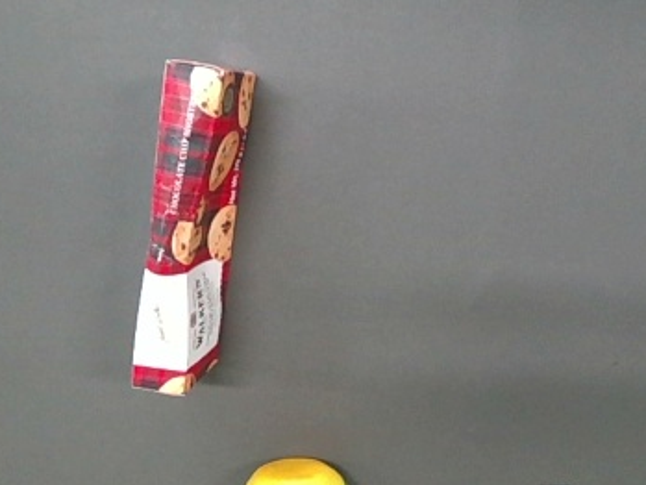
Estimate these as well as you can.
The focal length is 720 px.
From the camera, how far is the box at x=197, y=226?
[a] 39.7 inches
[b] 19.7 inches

b

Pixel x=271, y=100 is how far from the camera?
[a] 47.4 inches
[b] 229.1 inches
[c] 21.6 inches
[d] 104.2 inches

c

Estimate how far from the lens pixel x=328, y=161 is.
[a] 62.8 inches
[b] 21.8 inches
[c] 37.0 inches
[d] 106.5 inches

b

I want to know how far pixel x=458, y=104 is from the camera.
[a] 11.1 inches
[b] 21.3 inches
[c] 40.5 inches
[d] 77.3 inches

b

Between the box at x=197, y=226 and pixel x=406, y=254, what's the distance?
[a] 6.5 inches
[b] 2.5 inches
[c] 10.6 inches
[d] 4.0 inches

a

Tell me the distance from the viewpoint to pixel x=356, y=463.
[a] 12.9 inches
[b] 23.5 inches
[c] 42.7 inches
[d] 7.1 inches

b

